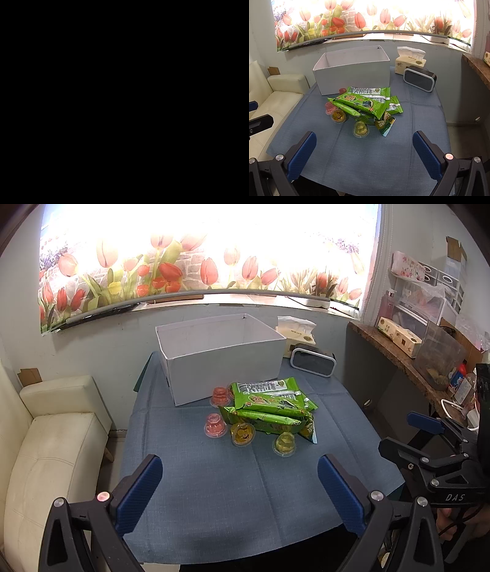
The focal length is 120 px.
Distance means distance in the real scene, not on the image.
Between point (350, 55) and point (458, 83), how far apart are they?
759 mm

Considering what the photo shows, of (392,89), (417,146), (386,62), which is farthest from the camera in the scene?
(392,89)

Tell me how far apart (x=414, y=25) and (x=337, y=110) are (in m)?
0.60

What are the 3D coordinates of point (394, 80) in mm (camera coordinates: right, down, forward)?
(112, -76, 504)

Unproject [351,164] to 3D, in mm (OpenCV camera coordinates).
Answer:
(-42, 163, 251)

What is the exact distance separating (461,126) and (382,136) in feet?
3.58

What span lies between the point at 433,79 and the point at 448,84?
1.427ft

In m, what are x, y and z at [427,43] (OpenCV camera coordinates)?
(0.342, -0.320, 0.568)

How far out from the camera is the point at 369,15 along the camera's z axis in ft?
1.71

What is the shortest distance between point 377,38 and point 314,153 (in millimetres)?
654

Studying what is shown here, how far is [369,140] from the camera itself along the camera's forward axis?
300 mm

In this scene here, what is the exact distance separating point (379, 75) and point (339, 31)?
0.42 metres

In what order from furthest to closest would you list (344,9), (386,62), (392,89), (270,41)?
(270,41) → (344,9) → (392,89) → (386,62)

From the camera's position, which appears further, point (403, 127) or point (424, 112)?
point (424, 112)

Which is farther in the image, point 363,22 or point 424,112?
point 363,22

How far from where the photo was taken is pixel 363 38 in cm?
65.9

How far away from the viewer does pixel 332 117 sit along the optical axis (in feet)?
1.11

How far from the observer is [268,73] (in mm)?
1003

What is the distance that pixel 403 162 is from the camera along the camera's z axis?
0.803ft

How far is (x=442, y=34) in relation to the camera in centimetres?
52.5

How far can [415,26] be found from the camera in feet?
1.74

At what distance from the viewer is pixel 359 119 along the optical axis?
0.31 meters

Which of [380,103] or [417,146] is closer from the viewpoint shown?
[417,146]
